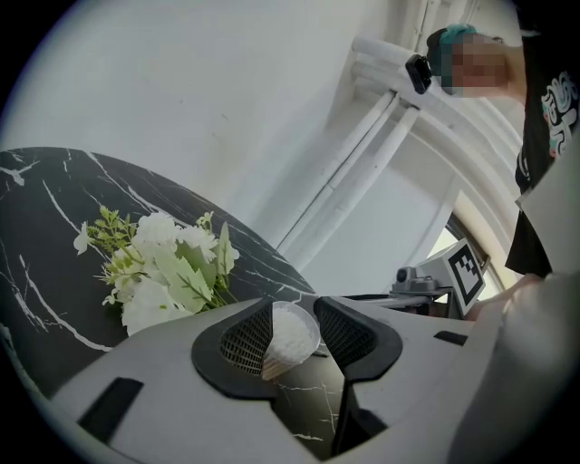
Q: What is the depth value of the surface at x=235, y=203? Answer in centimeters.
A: Roughly 71.8 cm
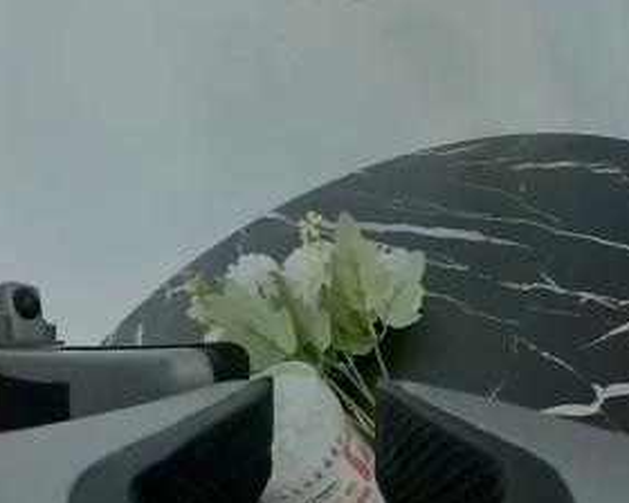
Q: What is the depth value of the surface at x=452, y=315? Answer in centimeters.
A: Roughly 23.3 cm
